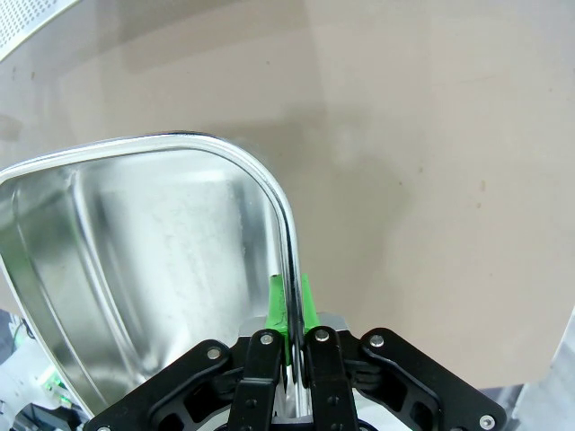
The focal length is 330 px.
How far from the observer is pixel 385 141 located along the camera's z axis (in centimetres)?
32.0

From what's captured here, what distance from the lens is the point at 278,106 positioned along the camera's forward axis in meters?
0.321

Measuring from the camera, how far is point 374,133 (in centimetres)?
31.9

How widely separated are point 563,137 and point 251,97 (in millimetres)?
385

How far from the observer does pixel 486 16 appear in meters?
0.273

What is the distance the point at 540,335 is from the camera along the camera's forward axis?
353mm

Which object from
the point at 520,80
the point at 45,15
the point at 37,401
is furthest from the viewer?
the point at 37,401

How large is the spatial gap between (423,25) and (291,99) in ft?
0.556

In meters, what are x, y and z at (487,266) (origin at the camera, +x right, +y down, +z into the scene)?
(0.239, 0.053, 0.339)

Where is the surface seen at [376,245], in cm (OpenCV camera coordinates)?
(9.7, 2.5, 34.6)

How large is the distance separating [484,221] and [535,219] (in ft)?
0.262

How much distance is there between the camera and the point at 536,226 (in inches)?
12.69

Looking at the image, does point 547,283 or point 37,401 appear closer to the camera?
point 547,283

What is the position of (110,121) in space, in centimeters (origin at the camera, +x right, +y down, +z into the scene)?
(-21.2, -12.0, 34.0)

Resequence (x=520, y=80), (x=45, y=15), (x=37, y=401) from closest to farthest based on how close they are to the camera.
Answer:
1. (x=520, y=80)
2. (x=45, y=15)
3. (x=37, y=401)

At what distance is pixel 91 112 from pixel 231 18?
8.06 inches

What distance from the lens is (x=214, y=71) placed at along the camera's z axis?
318 mm

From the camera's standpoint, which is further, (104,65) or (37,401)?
(37,401)

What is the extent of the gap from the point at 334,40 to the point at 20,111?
0.448 metres

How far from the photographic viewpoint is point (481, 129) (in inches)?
12.04

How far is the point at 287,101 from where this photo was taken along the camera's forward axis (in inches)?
12.56

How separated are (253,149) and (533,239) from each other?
355 millimetres

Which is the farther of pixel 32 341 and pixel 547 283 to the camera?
pixel 32 341
